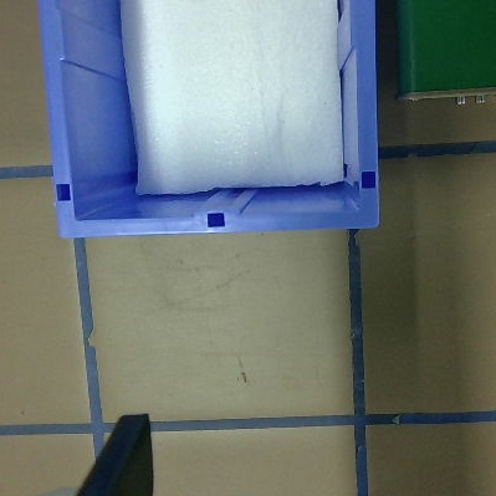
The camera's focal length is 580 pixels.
Measured from the fingertips, the white foam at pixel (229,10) is 14.2 inches away.
